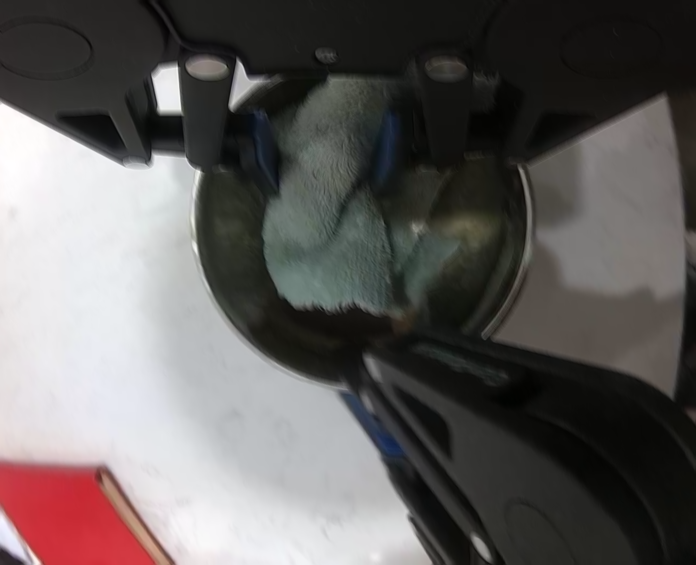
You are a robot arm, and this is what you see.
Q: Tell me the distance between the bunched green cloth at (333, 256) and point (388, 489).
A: 15.1 centimeters.
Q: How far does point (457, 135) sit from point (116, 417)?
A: 25.2 centimeters.
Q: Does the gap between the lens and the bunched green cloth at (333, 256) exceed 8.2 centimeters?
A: Yes.
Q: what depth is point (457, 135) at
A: 7.8 centimeters.
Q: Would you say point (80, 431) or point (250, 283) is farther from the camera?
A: Point (80, 431).
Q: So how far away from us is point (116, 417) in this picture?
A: 22.1 centimeters.
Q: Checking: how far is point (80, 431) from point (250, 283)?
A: 21.2 centimeters.
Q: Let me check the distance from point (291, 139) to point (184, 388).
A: 15.5 centimeters.
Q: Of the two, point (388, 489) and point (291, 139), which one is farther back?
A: Point (388, 489).
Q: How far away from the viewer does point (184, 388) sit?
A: 20.7 centimeters.
